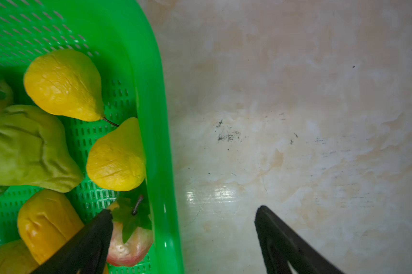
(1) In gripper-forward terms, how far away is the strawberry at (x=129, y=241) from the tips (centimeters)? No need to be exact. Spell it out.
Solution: Two centimetres
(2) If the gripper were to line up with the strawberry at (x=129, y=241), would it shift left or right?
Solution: Left
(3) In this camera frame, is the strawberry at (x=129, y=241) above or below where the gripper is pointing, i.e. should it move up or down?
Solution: Down
